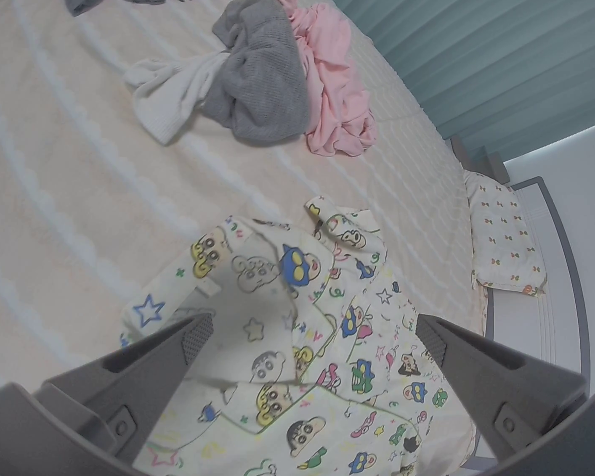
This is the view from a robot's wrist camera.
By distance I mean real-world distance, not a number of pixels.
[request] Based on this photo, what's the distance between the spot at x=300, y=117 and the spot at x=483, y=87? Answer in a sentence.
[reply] The real-world distance between the spot at x=300, y=117 and the spot at x=483, y=87 is approximately 56.9 in.
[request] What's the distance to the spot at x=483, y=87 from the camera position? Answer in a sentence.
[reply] Looking through the camera, the spot at x=483, y=87 is about 32.8 in away.
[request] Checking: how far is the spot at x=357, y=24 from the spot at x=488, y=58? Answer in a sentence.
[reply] The estimated distance from the spot at x=488, y=58 to the spot at x=357, y=24 is 31.3 in.
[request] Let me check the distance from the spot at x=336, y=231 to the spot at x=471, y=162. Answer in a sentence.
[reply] The distance from the spot at x=336, y=231 to the spot at x=471, y=162 is 62.5 in.
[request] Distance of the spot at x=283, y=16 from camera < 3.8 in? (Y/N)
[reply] N
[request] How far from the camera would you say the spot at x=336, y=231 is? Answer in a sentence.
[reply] The spot at x=336, y=231 lies at roughly 10.0 in from the camera.
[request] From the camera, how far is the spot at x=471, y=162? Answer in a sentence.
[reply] The z-distance from the camera to the spot at x=471, y=162 is 47.1 in.
